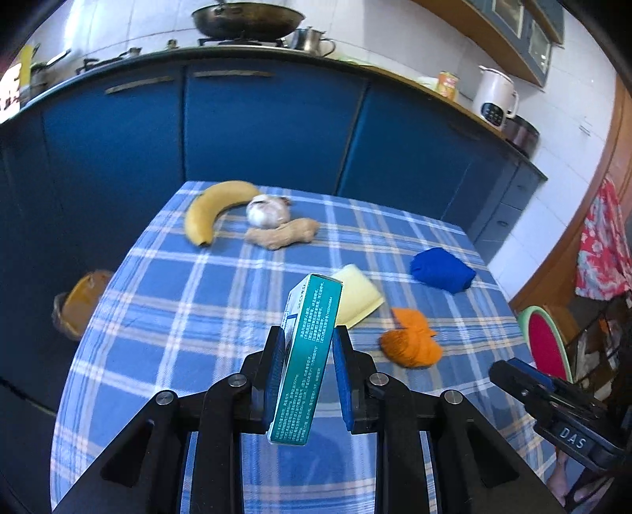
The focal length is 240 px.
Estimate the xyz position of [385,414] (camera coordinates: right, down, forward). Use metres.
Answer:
(0.023, 0.044, 0.063)

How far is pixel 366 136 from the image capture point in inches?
20.40

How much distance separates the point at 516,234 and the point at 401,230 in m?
1.316

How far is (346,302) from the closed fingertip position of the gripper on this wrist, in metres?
0.097

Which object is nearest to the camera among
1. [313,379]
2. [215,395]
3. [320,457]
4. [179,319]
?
[215,395]

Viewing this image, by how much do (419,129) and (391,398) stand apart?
26.61 inches

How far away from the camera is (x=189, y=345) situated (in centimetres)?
18.1

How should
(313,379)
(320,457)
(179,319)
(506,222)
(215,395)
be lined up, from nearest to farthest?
(215,395) < (313,379) < (320,457) < (179,319) < (506,222)

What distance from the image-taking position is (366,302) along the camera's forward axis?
23.0 centimetres

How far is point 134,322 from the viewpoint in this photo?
0.591 ft

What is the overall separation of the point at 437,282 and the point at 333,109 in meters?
0.421

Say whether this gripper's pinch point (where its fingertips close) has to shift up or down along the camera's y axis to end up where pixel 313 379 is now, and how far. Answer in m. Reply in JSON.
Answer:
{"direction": "down", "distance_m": 0.018}

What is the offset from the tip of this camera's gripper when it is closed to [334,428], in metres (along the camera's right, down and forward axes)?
(0.019, 0.085, 0.026)

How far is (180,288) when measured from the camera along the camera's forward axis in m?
0.220

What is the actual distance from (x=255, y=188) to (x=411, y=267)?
0.246 meters

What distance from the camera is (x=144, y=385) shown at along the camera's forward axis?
145 millimetres

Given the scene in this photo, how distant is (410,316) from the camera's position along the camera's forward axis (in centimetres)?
23.9

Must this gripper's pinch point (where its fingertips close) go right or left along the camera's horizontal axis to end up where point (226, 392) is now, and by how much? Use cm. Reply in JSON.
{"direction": "left", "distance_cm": 2.8}

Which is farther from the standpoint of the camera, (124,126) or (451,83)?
(451,83)

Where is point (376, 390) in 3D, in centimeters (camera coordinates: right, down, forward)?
(2.3, 4.1, 7.5)

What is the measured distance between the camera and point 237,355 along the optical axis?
0.610ft

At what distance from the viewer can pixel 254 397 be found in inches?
2.86

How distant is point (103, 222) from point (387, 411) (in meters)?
0.691

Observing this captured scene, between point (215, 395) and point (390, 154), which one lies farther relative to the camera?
point (390, 154)

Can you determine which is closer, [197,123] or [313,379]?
[313,379]

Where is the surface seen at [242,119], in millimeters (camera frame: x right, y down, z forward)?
(-139, -309, 417)

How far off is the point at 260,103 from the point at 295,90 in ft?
0.253
